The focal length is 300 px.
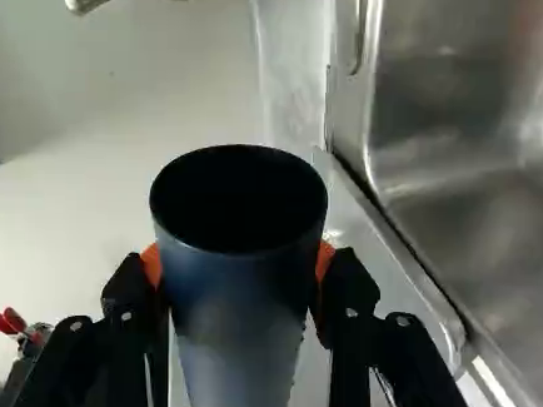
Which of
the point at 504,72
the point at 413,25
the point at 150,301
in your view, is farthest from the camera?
the point at 504,72

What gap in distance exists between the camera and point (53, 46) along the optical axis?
346 millimetres

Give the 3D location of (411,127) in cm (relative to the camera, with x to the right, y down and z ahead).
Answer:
(16.0, -9.0, 36.5)

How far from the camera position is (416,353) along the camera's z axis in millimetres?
116

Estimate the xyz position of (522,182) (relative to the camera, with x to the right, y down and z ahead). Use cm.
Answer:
(26.8, -2.4, 35.2)

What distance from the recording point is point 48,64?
0.356 metres

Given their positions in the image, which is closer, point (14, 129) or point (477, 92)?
point (477, 92)

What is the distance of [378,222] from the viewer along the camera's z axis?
34.1 cm

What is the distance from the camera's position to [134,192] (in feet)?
1.697

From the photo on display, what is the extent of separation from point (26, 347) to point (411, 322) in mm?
684

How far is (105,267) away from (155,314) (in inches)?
22.76

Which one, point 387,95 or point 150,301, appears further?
point 387,95

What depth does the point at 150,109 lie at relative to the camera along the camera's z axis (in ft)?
1.414

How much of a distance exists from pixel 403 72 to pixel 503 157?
16.0 cm

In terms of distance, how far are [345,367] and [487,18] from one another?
348mm

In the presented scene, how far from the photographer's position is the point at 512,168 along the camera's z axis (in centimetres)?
36.6

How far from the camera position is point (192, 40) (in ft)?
1.270

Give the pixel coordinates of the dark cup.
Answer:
(244, 372)
